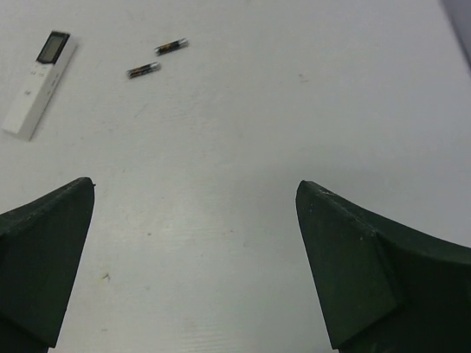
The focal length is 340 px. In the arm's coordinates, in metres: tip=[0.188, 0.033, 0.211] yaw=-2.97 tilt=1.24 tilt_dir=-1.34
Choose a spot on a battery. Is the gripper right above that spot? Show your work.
Battery: pixel (181, 43)
Spot straight below the gripper: (227, 238)
Gap right in the image ≈ -0.053 m
Gap up in the image ≈ 0.241 m
Image right, in the arm's axes = (cos(yaw), sin(yaw)) = (cos(-2.97), sin(-2.97)) = (-0.985, -0.171)
Image up, in the arm's axes = (-sin(yaw), cos(yaw)) = (0.171, -0.985)
Move = gap right × image right + gap up × image up = -0.053 × (-0.985, -0.171) + 0.241 × (0.171, -0.985) = (0.093, -0.228) m
Goal = tip + move = (0.188, 0.033) + (0.093, -0.228) = (0.281, -0.195) m
Distance to move = √(0.093² + (-0.228)²) = 0.246 m
Lined up (within 0.02 m)? 0.246 ≥ 0.02, so no
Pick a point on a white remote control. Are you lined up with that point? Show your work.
White remote control: pixel (27, 108)
Spot straight below the gripper: (227, 238)
Gap right in the image ≈ -0.237 m
Gap up in the image ≈ 0.150 m
Image right, in the arm's axes = (cos(yaw), sin(yaw)) = (cos(-2.97), sin(-2.97)) = (-0.985, -0.171)
Image up, in the arm's axes = (-sin(yaw), cos(yaw)) = (0.171, -0.985)
Move = gap right × image right + gap up × image up = -0.237 × (-0.985, -0.171) + 0.150 × (0.171, -0.985) = (0.259, -0.107) m
Goal = tip + move = (0.188, 0.033) + (0.259, -0.107) = (0.447, -0.074) m
Distance to move = √(0.259² + (-0.107)²) = 0.280 m
Lined up (within 0.02 m)? 0.280 ≥ 0.02, so no
